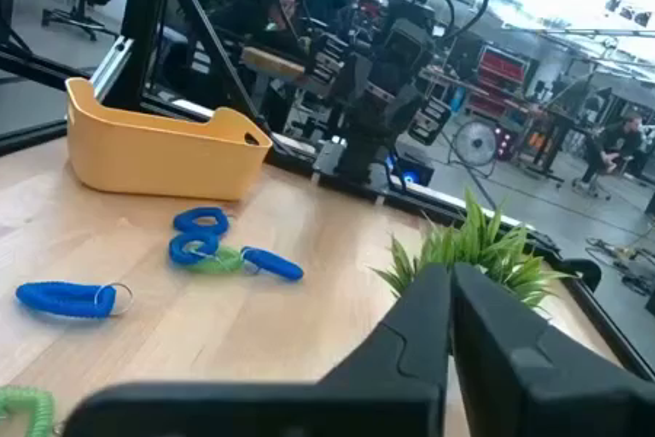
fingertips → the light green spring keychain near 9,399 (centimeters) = 26.9
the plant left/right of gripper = right
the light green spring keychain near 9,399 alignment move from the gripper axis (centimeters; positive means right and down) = [-21.5, 12.6]
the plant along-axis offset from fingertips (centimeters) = 19.5
